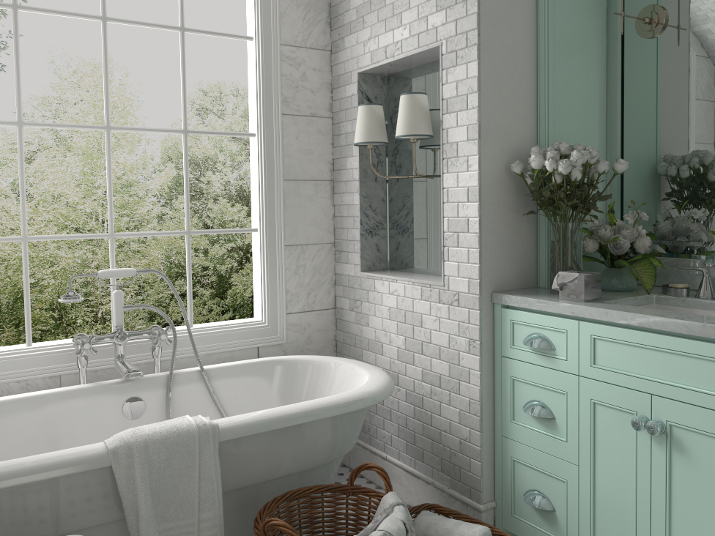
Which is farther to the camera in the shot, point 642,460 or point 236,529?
point 236,529

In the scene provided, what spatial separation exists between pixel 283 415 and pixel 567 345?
1.12 meters

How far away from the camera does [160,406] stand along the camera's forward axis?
3010 millimetres

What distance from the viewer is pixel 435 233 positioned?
3.31 m

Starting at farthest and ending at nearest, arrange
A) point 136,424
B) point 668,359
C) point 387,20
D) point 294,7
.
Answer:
1. point 294,7
2. point 387,20
3. point 136,424
4. point 668,359

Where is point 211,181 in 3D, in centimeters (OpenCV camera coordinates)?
(-196, -115, 864)

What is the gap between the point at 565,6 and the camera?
2.91 m

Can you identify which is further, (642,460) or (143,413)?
(143,413)

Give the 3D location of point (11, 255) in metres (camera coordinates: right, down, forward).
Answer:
(-3.97, -0.15, 7.41)

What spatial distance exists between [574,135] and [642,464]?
1474mm

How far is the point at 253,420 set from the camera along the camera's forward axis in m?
2.40

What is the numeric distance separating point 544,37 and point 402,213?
116 cm

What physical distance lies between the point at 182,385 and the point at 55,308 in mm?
5406

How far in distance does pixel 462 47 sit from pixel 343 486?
188 cm

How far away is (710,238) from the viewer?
2.75 meters

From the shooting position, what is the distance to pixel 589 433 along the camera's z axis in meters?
2.48

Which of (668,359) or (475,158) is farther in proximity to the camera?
(475,158)

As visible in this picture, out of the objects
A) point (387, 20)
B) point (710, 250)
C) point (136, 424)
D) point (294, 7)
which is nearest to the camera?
point (710, 250)

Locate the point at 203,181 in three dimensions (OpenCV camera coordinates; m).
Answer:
(-2.05, -1.16, 8.57)

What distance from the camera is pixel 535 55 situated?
9.53ft

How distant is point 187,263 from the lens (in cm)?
337

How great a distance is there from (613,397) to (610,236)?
0.75 meters

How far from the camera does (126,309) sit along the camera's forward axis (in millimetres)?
3026
